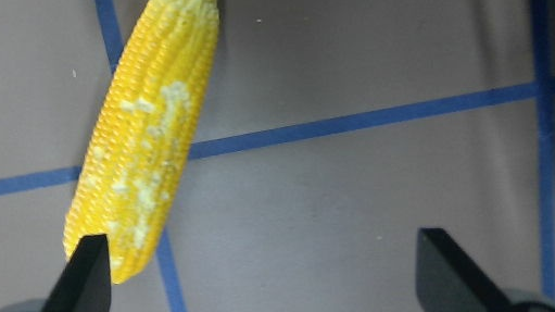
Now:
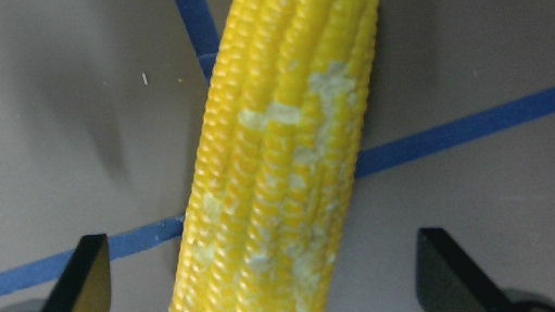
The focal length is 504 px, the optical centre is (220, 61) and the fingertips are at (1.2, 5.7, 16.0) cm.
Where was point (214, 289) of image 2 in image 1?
[92, 202]
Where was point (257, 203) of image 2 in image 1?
[122, 154]
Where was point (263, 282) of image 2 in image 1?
[120, 199]
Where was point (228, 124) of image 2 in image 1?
[114, 107]
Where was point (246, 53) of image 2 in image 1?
[130, 69]
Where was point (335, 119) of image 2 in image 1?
[173, 113]
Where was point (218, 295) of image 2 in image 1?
[94, 205]
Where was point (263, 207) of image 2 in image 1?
[125, 156]
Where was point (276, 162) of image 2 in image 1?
[136, 132]
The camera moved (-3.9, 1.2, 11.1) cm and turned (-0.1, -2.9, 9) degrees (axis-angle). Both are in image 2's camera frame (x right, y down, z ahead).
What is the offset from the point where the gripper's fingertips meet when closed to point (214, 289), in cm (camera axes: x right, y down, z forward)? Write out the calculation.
Same point in image 1: (92, 202)
Lens distortion: small
Without the rotation = (92, 202) rotated by (0.1, 2.9, -9) degrees = (142, 216)
Parallax in y = 216 - 289 = -73 px
Pixels from centre = 216 - 61 = 155 px
Depth = (focal length * move down - pixels from centre * move ahead) / parallax = (504 * 1.2 - 155 * 11.1) / (-73) = (604.8 - 1720.5) / (-73) = -1115.7 / (-73) = 15.3 cm
Right of the camera = (x - centre x) * depth / focal length = (214 - 220) * 15.3 / 504 = -0.2 cm
Down from the camera = (y - centre y) * depth / focal length = (289 - 61) * 15.3 / 504 = 6.9 cm
From the fingertips = (right, down, depth) - fingertips = (-0.2, 6.9, 15.3) - (1.2, 5.7, 16.0) = (-1.4, 1.2, -0.7) cm
Between the fingers? maybe
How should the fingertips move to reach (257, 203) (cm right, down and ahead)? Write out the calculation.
Same point in image 1: (122, 154)
Lens distortion: small
Without the rotation = (122, 154) rotated by (0.1, 2.9, -9) degrees = (164, 164)
Parallax in x = 164 - 257 = -93 px
Pixels from centre = 164 - 220 = -56 px
Depth = (focal length * move right - pixels from centre * move ahead) / parallax = (504 * (-3.9) - (-56) * 11.1) / (-93) = (-1965.6 - (-621.6)) / (-93) = -1344 / (-93) = 14.5 cm
Right of the camera = (x - centre x) * depth / focal length = (257 - 220) * 14.5 / 504 = 1.1 cm
Down from the camera = (y - centre y) * depth / focal length = (203 - 61) * 14.5 / 504 = 4.1 cm
From the fingertips = (right, down, depth) - fingertips = (1.1, 4.1, 14.5) - (1.2, 5.7, 16.0) = (-0.1, -1.6, -1.5) cm
Between the fingers? no
